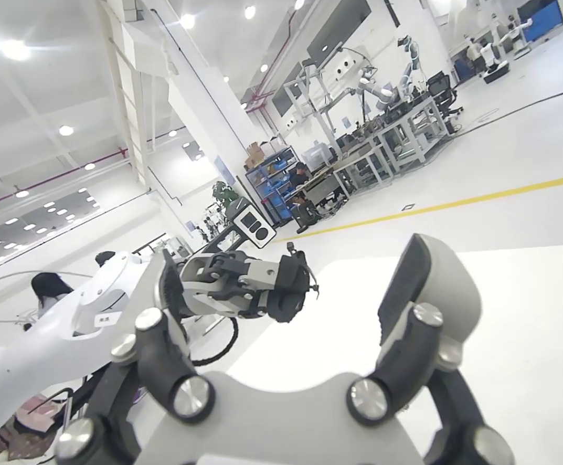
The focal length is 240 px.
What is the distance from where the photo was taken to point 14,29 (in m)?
3.667

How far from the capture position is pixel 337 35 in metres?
6.121

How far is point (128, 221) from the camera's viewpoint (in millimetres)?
6714

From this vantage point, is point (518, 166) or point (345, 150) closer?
point (518, 166)

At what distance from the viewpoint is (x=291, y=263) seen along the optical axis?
201mm

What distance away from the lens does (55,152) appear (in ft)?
19.123

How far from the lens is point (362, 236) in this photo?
274.3 cm

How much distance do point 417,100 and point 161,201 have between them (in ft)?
22.897

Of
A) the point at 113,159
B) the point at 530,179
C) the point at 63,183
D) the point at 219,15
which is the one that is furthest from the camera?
the point at 113,159

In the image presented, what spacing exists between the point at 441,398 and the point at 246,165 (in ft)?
16.148

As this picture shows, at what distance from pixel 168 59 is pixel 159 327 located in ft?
18.210

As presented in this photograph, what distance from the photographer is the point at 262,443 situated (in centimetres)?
5.3

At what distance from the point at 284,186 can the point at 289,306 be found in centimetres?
472.2

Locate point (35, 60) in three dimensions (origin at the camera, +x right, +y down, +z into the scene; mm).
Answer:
(-4344, -3043, 4177)

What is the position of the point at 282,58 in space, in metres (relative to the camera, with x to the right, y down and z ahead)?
(0.020, -5.025, 6.733)

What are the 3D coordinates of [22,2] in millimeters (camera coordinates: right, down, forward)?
(-3881, -3447, 3497)

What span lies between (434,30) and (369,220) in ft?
17.889

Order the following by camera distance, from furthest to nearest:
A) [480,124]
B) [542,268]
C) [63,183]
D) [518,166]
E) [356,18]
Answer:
[63,183], [356,18], [480,124], [518,166], [542,268]

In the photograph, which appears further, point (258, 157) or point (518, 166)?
point (258, 157)

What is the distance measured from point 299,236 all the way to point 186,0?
4953mm

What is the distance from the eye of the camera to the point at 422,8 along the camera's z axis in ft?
17.048

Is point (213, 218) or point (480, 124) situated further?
point (213, 218)

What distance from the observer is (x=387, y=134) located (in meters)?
3.977
